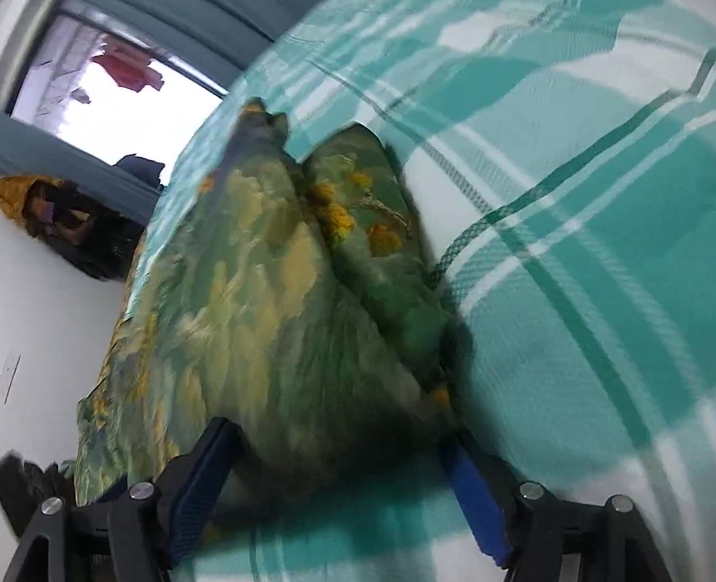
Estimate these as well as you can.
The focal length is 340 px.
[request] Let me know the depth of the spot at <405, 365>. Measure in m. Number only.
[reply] 0.098
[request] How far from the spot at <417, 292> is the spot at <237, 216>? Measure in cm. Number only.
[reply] 8.7
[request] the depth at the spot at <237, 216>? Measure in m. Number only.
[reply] 0.145
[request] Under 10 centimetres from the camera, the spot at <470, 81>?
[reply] No.
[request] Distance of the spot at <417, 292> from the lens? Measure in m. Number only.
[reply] 0.110
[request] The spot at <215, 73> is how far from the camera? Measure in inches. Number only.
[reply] 67.7
